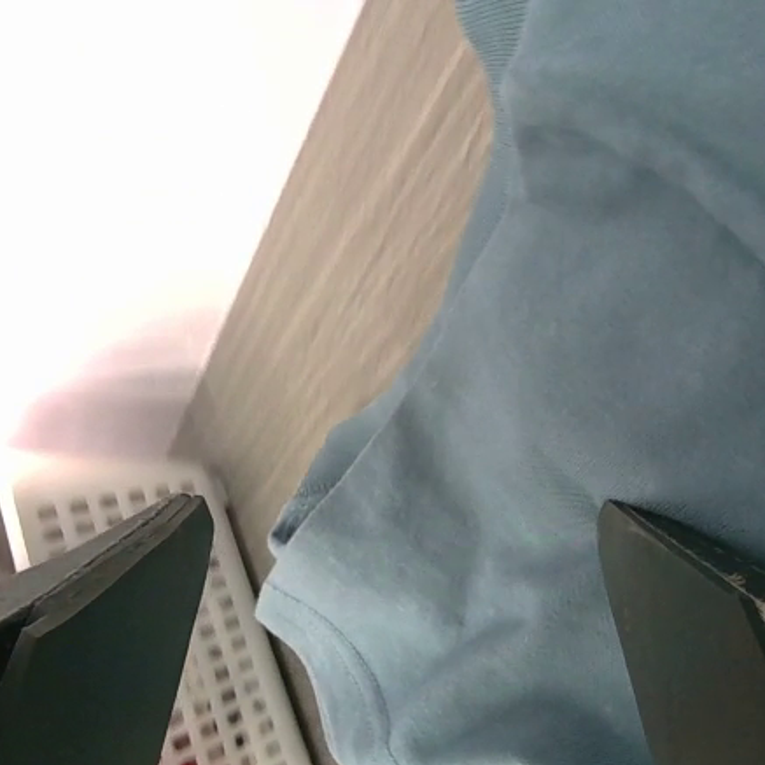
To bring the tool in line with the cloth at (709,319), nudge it right.
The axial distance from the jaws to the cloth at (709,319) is 0.6 cm.
